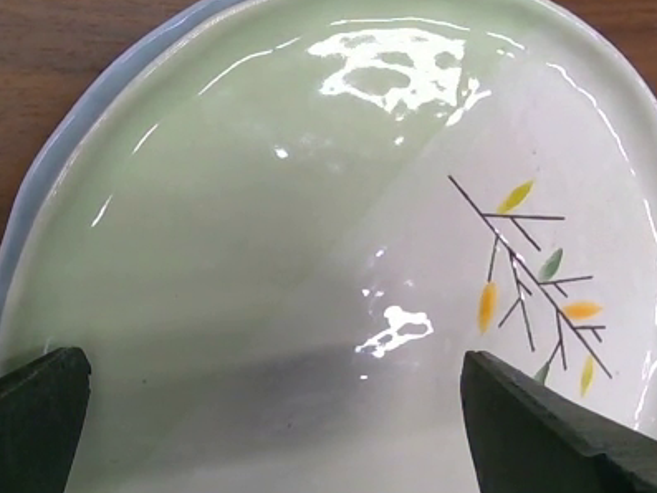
[request] need distance the point at (366, 98) to the point at (38, 201)
Answer in meters.
[reply] 0.081 m.
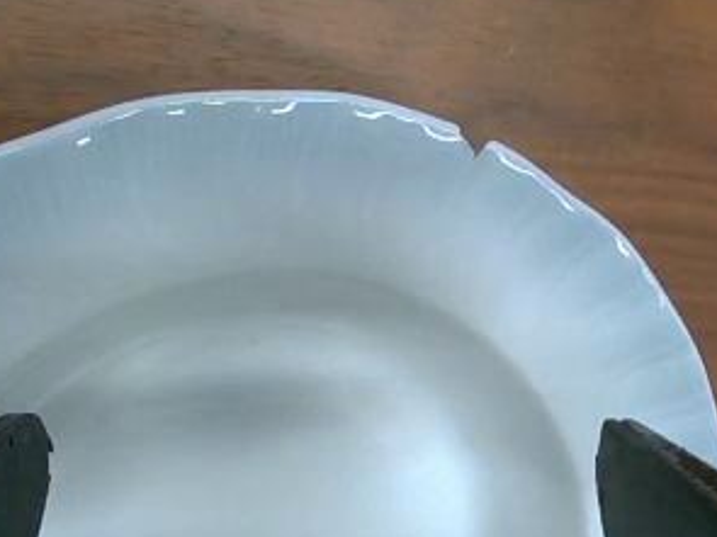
[request] need distance the point at (224, 377) to the point at (273, 530)
Answer in meters.
[reply] 0.037 m.
